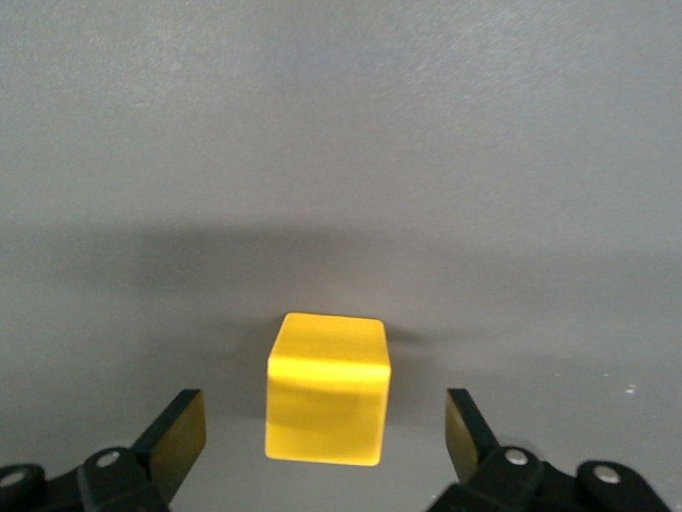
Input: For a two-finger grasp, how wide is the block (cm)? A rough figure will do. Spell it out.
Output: five centimetres
